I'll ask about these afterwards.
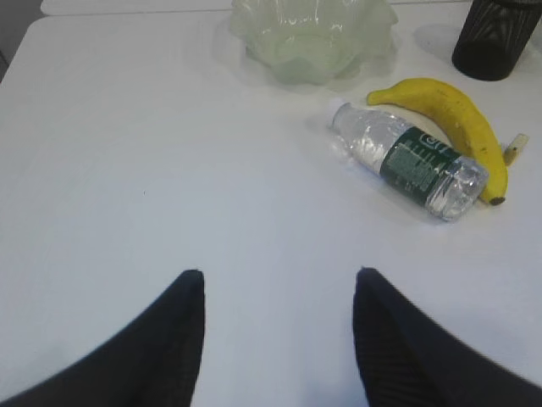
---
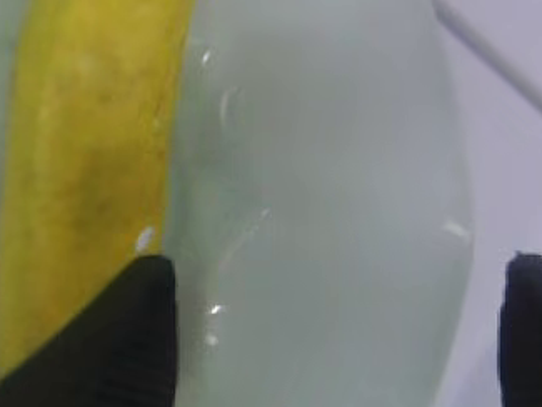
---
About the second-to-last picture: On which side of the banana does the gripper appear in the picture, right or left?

Left

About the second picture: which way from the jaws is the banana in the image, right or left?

Left

